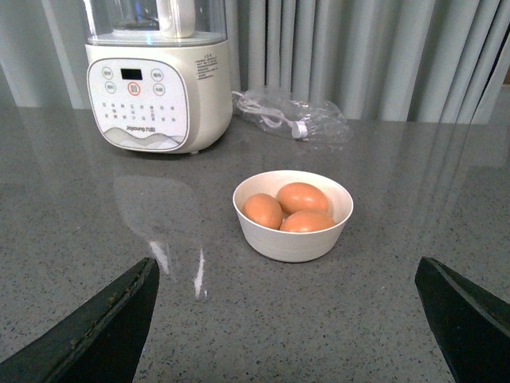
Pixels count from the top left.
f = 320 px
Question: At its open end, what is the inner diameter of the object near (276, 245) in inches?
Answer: Roughly 4.3 inches.

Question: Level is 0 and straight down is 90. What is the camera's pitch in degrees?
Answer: Roughly 30 deg.

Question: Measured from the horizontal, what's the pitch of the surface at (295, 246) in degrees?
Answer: Roughly 76 deg.

